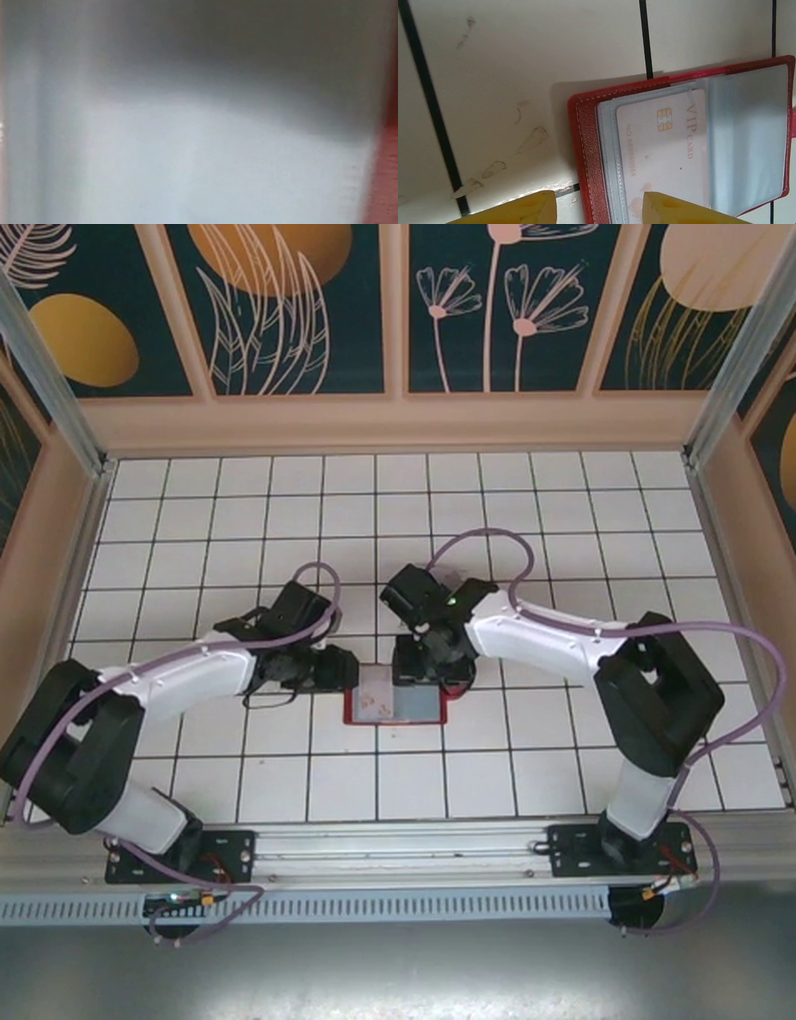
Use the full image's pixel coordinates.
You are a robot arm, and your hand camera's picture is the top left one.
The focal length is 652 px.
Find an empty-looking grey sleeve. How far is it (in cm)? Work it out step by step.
Pixel: (204, 155)
Edge pixels: (42, 147), (371, 176)
Apparent size = sqrt((371 - 42)**2 + (176 - 147)**2) = 330 px
Actual size ~ 6.6 cm
Distance = focal length * actual size / apparent size = 652 * 6.6 / 330 = 13.0 cm
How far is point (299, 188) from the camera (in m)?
0.128
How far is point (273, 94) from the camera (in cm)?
12.3
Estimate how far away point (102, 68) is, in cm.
12.9
